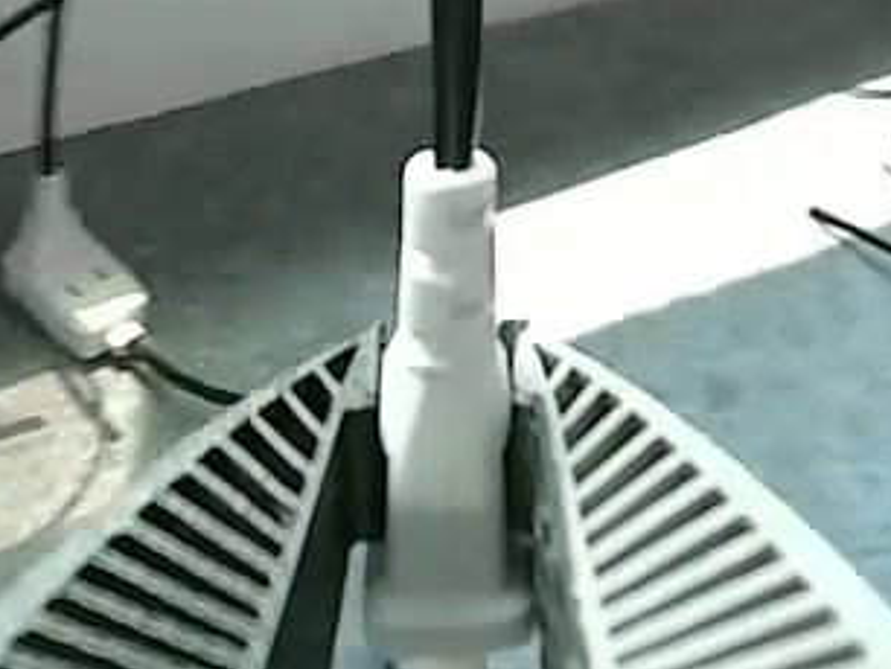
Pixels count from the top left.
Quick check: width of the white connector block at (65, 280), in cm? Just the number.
3.8
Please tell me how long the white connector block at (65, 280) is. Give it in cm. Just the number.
6.4
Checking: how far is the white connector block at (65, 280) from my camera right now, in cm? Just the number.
49.6
